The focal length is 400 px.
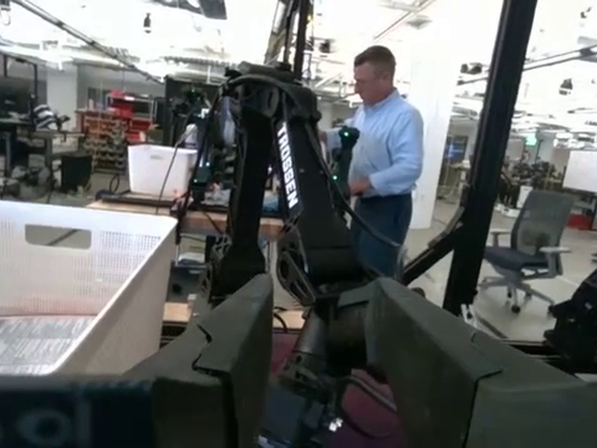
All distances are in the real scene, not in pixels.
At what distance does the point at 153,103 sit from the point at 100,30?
1055 millimetres

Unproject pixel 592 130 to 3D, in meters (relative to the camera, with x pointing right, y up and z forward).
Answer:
(3.478, 1.111, 4.761)

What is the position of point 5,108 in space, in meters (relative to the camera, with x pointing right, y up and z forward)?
(-3.532, 1.388, 4.771)

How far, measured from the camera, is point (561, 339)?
0.722 m

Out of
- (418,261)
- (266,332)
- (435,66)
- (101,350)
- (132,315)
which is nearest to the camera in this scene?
(266,332)

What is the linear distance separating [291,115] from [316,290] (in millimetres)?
189

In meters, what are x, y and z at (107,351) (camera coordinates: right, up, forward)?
(-0.129, -0.086, 0.268)

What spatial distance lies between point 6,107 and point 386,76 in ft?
16.150

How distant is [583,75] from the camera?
468.6 centimetres

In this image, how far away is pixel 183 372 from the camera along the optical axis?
0.191 ft

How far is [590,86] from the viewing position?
468.9 cm

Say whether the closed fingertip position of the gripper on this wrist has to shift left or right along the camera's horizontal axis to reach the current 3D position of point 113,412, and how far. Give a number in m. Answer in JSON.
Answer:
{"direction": "left", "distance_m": 0.025}

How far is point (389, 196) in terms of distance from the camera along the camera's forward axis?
6.070 ft

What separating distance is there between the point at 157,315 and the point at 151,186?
5.104 ft

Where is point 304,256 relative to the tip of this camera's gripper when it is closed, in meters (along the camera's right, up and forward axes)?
(-0.004, -0.011, 0.270)

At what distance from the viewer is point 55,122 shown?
499.2 cm

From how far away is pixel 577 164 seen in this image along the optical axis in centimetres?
472.0

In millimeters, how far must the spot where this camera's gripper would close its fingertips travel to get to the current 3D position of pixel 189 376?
58

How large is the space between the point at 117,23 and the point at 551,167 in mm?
5552

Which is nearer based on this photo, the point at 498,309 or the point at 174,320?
the point at 174,320

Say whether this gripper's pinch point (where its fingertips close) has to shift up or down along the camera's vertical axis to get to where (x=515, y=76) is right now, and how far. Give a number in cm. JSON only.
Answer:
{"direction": "up", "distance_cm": 23.2}

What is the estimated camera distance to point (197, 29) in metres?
4.821

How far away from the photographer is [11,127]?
4578mm

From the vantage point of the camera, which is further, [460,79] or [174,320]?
[460,79]

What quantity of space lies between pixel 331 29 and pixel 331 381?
5.094m

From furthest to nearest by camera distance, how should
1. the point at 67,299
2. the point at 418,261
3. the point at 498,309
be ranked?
the point at 498,309, the point at 418,261, the point at 67,299

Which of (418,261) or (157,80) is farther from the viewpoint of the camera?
(157,80)
